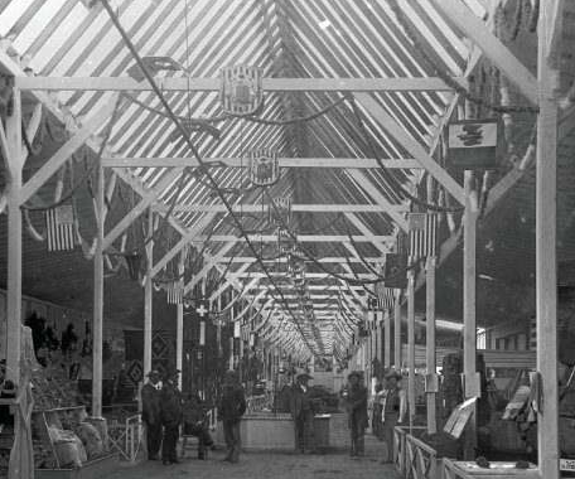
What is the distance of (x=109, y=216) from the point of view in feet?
71.4

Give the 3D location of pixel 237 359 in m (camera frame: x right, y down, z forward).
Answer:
(-1.83, 4.42, 38.06)

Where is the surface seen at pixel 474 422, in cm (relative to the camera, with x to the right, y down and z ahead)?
(216, 212, 1200)

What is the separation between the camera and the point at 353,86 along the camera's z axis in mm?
12331

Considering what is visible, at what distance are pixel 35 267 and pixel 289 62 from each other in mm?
8447

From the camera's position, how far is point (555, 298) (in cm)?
846

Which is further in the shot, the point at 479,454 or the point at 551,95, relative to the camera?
the point at 479,454

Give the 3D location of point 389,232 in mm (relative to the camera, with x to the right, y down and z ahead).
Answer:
(2524, -172, 25848)

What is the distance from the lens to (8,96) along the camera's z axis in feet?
42.0

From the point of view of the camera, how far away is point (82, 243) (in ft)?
56.4

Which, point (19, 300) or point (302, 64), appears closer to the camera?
point (19, 300)

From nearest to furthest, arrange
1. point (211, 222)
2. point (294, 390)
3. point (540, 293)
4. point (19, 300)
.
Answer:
1. point (540, 293)
2. point (19, 300)
3. point (294, 390)
4. point (211, 222)

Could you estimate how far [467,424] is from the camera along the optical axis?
39.2 ft

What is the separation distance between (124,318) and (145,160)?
862 inches

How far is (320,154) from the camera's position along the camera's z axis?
23817 mm

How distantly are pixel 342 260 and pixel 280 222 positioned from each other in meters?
10.8

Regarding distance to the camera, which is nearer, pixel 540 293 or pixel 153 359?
pixel 540 293

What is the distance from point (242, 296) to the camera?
38.1m

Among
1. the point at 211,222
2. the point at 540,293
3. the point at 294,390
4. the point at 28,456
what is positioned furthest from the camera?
the point at 211,222

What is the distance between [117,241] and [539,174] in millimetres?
13715

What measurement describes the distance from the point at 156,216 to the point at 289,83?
10770 millimetres

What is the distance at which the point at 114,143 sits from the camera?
17732 millimetres

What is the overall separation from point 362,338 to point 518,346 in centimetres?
1537
